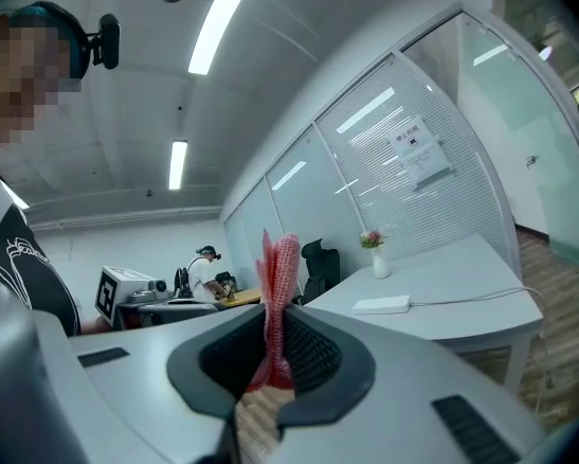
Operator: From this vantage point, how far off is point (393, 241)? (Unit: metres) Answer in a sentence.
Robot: Looking through the camera, point (393, 241) is about 1.31 m away.
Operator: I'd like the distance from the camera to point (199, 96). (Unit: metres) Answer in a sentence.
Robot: By my estimate, point (199, 96) is 1.89 m from the camera.
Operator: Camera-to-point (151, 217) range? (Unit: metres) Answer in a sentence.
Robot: From the lens, point (151, 217) is about 3.05 m away.
